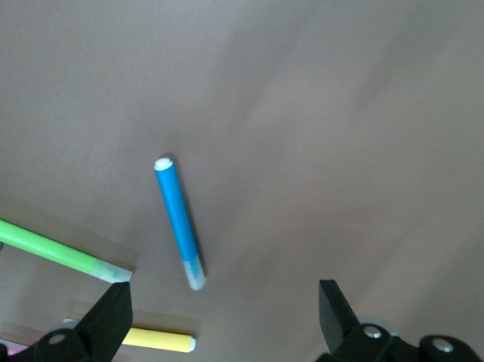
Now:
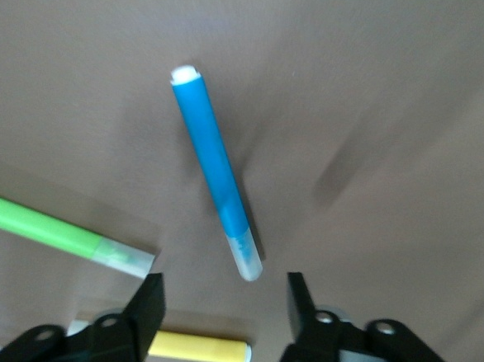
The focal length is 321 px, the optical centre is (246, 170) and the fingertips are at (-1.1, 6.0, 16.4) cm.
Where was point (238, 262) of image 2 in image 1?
[189, 277]
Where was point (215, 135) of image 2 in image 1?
[179, 199]
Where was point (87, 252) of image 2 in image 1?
[86, 269]
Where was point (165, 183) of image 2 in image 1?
[144, 224]
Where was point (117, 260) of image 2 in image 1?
[106, 275]
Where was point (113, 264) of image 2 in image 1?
[104, 277]
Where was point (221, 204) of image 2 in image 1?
[180, 240]
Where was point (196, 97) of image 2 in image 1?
[169, 178]
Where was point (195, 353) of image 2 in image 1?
[155, 343]
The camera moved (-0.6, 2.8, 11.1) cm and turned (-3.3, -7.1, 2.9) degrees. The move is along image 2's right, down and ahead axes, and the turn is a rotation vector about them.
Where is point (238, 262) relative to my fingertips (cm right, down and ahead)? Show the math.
In image 1: (189, 277)
Lens distortion: small
Corrected for the turn = (189, 277) rotated by (3.3, 7.1, -2.9) degrees = (235, 257)
Parallax in y = 257 − 262 = -5 px, too small to triangulate
Estimated depth ≈ 19.5 cm
Right of the camera = (x − centre x) × depth / focal length = (238 − 246) × 19.5 / 321 = -0.5 cm
Down from the camera = (y − centre y) × depth / focal length = (262 − 170) × 19.5 / 321 = 5.6 cm
From the fingertips = (right, down, depth) − fingertips = (-0.5, 5.6, 19.5) − (-1.1, 6.0, 16.4) = (0.6, -0.4, 3.1) cm
Would the fingertips close on that exact spot? no
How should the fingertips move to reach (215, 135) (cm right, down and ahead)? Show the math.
In image 1: (179, 199)
Lens distortion: small
Corrected for the turn = (179, 199) rotated by (3.3, 7.1, -2.9) degrees = (221, 182)
Parallax in y = 182 − 135 = 47 px
Pixels from centre = 182 − 170 = 12 px
Depth = (focal length × move down − pixels from centre × move ahead) / parallax = (321 × 2.8 − 12 × 11.1) / 47 = (898.8 − 133.2) / 47 = 765.6 / 47 = 16.3 cm
Right of the camera = (x − centre x) × depth / focal length = (215 − 246) × 16.3 / 321 = -1.6 cm
Down from the camera = (y − centre y) × depth / focal length = (135 − 170) × 16.3 / 321 = -1.8 cm
From the fingertips = (right, down, depth) − fingertips = (-1.6, -1.8, 16.3) − (-1.1, 6.0, 16.4) = (-0.5, -7.8, -0.1) cm
Would the fingertips close on that exact spot? no
